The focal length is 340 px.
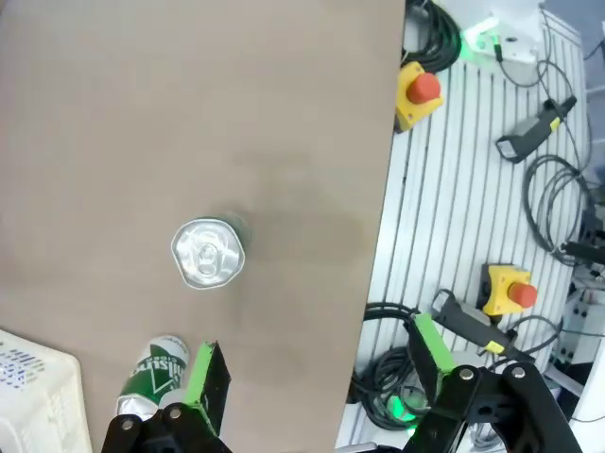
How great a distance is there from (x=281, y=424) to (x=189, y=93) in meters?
0.426

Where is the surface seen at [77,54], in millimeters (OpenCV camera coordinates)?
(-307, -251, 326)

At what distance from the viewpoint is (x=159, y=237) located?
0.365 meters

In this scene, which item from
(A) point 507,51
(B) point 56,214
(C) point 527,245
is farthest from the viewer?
(C) point 527,245

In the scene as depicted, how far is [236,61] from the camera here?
0.356 meters

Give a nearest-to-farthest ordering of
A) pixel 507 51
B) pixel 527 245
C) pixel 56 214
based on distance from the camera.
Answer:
pixel 56 214 < pixel 507 51 < pixel 527 245

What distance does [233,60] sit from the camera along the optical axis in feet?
1.166

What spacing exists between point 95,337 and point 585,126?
980mm

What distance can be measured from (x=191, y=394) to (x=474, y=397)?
0.299ft

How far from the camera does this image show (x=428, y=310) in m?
0.548

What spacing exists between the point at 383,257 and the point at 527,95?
0.431 meters

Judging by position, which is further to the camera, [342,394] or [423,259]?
[423,259]

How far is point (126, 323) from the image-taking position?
0.369 m

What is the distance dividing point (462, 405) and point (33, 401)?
1.281ft

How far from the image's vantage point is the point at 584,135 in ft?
1.795

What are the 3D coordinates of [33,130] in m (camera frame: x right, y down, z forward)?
(-0.360, -0.148, 0.324)

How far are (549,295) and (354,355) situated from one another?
0.453 metres

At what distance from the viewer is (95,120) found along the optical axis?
340 millimetres

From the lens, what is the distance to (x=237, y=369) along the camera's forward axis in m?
0.390

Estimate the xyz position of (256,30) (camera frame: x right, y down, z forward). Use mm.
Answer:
(-64, -259, 355)

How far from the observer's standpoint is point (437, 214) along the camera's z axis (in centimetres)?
53.2

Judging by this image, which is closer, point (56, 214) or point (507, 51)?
point (56, 214)

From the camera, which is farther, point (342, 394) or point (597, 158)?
point (597, 158)
